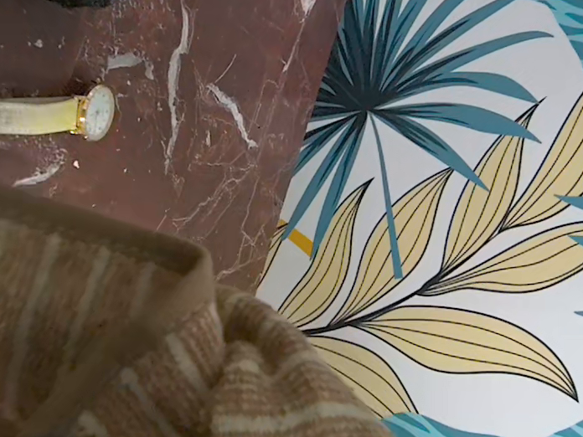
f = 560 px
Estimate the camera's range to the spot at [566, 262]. I'd say 65.1 cm.
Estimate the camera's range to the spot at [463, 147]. I'd say 69.2 cm.
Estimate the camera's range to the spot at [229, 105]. I'd say 47.6 cm.
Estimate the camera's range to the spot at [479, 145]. I'd say 68.7 cm.
